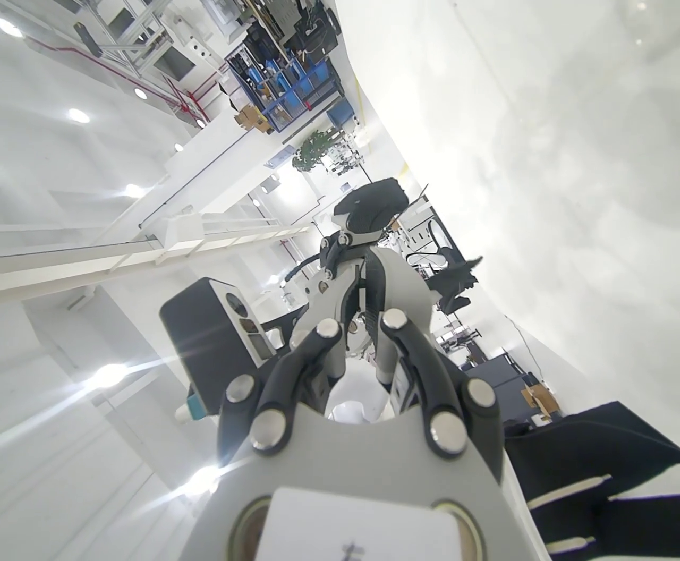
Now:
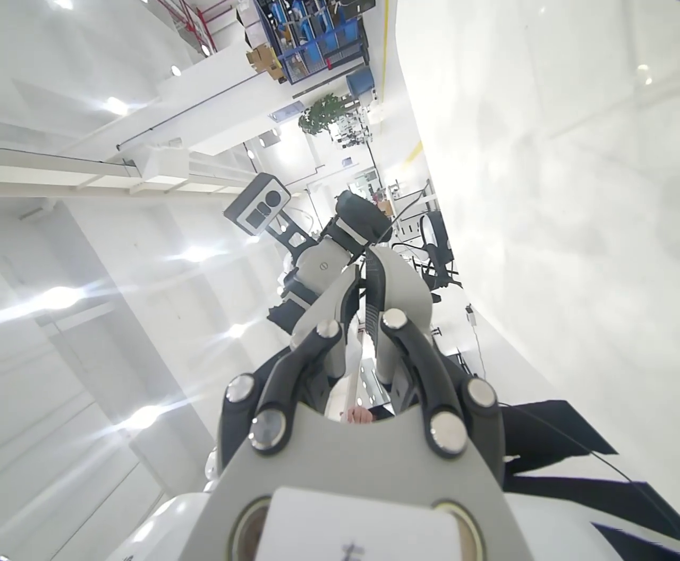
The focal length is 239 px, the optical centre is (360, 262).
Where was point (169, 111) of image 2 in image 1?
[178, 184]
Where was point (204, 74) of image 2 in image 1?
[202, 144]
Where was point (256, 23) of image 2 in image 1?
[237, 89]
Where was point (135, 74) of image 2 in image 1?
[144, 159]
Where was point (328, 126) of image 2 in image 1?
[320, 160]
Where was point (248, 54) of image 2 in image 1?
[236, 117]
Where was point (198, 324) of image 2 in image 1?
hidden
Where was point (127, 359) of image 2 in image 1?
[177, 424]
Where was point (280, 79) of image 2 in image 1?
[268, 131]
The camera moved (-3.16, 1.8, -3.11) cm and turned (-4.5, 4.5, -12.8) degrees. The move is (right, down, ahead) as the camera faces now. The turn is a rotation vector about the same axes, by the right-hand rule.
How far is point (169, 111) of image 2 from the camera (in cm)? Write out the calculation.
Same point in image 1: (178, 184)
Lens distortion: small
Without the rotation = (178, 184) rotated by (4.5, -4.5, 12.8) degrees = (166, 112)
Shift in x = 166 − 169 = -3 px, too small to triangulate
Depth ≈ 411.9 cm
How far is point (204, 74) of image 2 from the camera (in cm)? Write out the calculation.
Same point in image 1: (202, 144)
Lens distortion: small
Without the rotation = (202, 144) rotated by (4.5, -4.5, 12.8) degrees = (201, 74)
Shift in x = 201 − 204 = -3 px, too small to triangulate
Depth ≈ 411.1 cm
